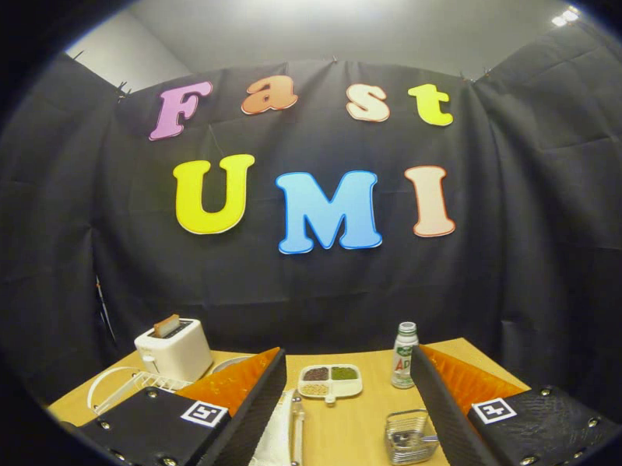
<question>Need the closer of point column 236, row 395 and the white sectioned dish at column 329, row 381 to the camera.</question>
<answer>Point column 236, row 395 is closer to the camera.</answer>
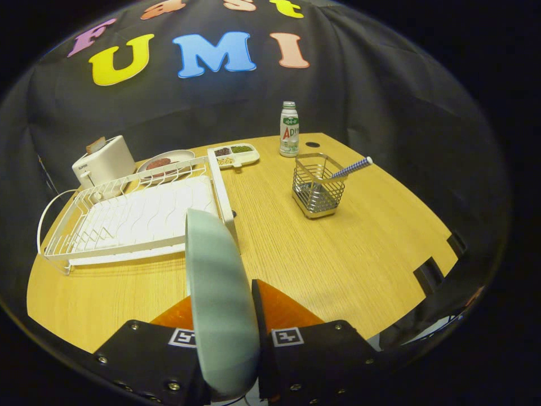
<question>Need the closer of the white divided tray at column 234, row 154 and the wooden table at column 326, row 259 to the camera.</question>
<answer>The wooden table is closer to the camera.</answer>
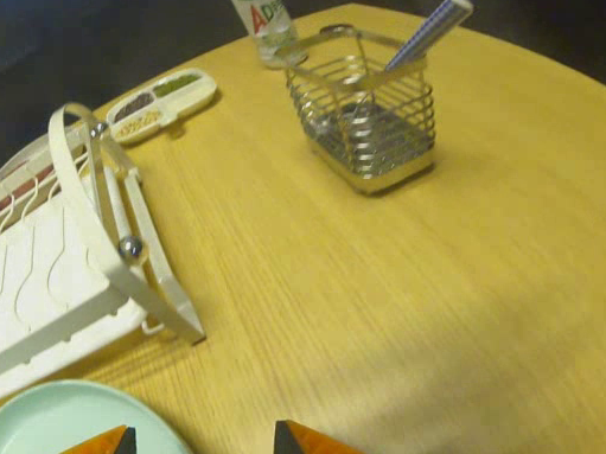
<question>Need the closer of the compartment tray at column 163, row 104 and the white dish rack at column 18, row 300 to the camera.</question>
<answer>The white dish rack is closer to the camera.</answer>
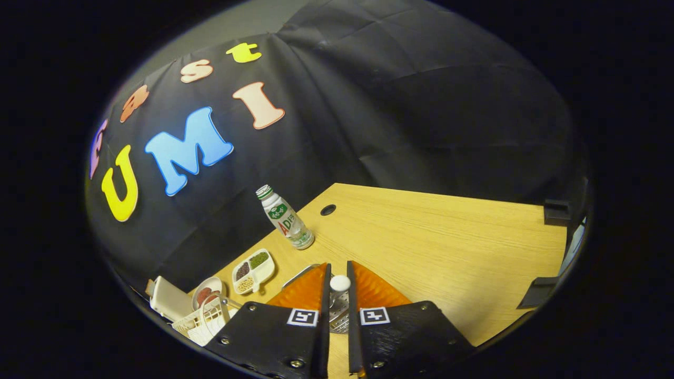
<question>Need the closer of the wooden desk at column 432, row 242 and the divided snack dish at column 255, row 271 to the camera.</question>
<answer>The wooden desk is closer to the camera.</answer>
